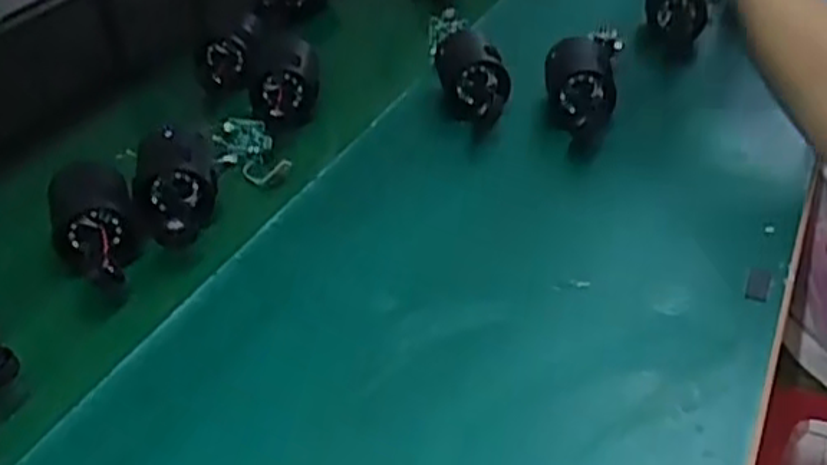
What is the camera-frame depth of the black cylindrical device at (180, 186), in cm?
61.5
